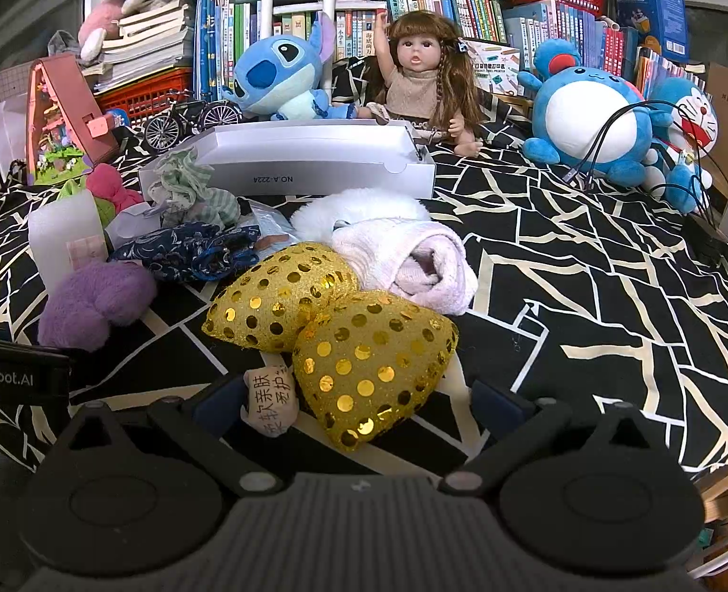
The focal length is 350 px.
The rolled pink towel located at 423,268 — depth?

The depth is 16.2 centimeters.

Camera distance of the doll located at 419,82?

That's 45.6 centimeters.

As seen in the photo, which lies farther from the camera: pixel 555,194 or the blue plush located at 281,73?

Farther: the blue plush located at 281,73

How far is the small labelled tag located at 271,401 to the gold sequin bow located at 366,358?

Roughly 4.2 centimeters.

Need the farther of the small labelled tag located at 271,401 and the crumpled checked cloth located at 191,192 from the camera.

The farther one is the crumpled checked cloth.

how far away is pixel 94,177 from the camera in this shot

Maybe 19.9 centimeters.

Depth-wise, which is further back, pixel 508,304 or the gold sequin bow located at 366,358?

Pixel 508,304 lies farther out.

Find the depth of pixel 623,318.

Its depth is about 19.1 centimeters.

